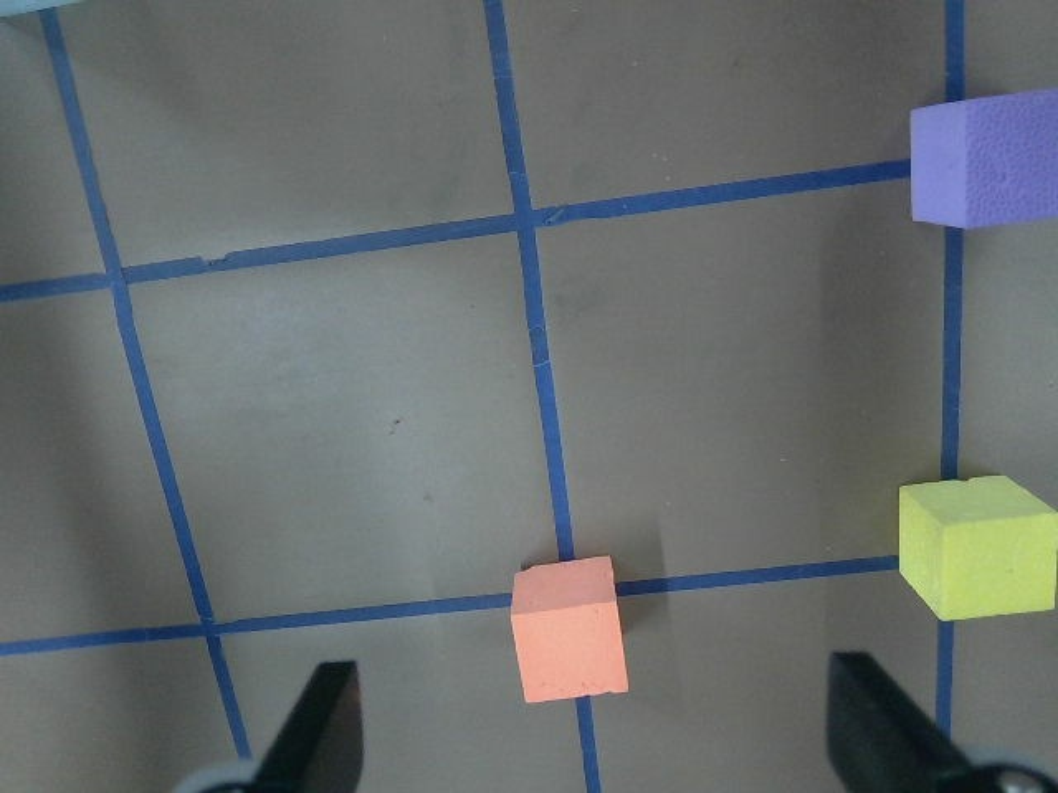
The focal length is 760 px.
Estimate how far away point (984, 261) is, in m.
0.43
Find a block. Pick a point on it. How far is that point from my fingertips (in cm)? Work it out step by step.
Where the fingertips would meet: pixel (590, 678), depth ≈ 16.0 cm
Block: pixel (564, 603), depth ≈ 44.1 cm
Ahead = object depth − fingertip depth = 44.1 − 16.0 = 28.1 cm
Right of the fingertips ≈ 0.4 cm
Down from the fingertips ≈ 6.3 cm
Distance = √(ahead² + right² + down²) = √(28.1² + 0.4² + 6.3²) = 28.8 cm
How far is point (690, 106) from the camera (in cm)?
41.7
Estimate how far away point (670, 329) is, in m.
0.45
